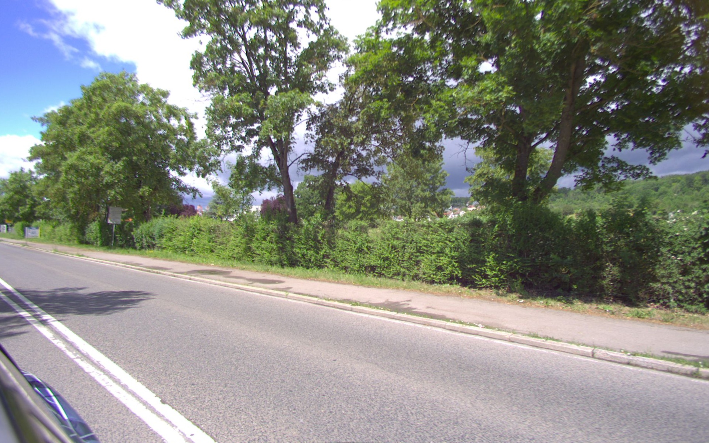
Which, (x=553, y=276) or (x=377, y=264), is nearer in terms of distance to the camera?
(x=553, y=276)

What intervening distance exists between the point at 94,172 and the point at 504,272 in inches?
1008

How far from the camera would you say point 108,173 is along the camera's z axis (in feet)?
79.2

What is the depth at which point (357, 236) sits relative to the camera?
1214 cm

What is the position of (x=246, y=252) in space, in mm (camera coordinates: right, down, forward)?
(-4558, 1378, 16360)

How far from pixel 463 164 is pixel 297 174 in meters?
7.94

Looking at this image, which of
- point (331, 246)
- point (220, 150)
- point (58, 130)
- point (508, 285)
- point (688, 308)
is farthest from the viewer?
point (58, 130)

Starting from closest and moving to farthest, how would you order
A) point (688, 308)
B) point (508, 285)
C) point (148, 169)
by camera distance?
point (688, 308) < point (508, 285) < point (148, 169)

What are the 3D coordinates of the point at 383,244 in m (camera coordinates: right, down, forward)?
(1.06, 0.73, 11.34)

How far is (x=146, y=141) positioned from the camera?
2470 centimetres

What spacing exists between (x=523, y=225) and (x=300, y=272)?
684 centimetres

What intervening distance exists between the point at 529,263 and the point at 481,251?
117 centimetres

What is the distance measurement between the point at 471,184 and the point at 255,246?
29.0 meters

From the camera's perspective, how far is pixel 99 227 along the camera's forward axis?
3059 centimetres

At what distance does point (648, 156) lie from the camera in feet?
38.0

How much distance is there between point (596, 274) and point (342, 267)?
7.30 metres

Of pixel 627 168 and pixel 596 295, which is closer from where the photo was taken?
pixel 596 295

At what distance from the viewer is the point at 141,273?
43.4 ft

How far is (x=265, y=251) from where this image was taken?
1540 cm

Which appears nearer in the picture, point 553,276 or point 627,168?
point 553,276

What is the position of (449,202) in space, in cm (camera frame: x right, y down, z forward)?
(1489, -260, 5448)

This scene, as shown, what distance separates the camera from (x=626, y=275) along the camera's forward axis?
24.5ft

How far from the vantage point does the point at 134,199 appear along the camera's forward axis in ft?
88.0
